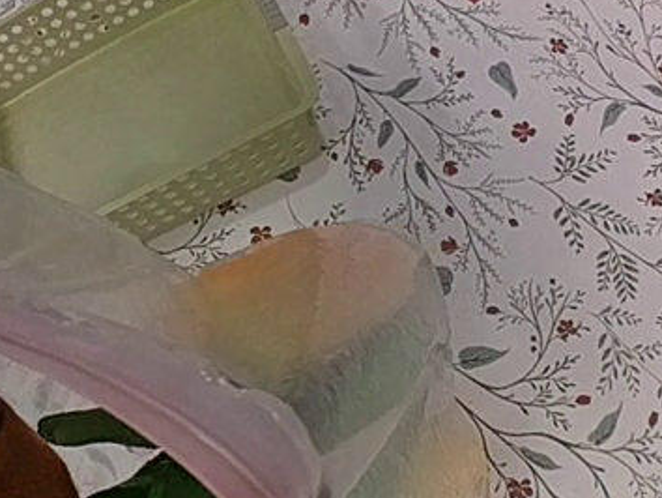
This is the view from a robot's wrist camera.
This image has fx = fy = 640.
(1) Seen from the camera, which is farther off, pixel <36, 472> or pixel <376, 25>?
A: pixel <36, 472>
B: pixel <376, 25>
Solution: B
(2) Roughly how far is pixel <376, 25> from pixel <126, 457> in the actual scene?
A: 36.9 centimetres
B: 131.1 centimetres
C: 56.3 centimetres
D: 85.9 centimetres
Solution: A
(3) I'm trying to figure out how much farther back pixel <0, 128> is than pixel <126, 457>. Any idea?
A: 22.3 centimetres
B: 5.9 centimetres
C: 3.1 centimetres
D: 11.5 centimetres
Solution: D
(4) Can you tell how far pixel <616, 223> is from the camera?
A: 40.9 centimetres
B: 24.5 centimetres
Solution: A
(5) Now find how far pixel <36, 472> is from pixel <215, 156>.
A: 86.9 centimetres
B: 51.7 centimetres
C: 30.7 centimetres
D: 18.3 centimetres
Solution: C
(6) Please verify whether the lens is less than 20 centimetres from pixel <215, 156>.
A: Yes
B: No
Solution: B
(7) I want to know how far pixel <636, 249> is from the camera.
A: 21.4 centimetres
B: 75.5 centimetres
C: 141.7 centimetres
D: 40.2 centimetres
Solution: D
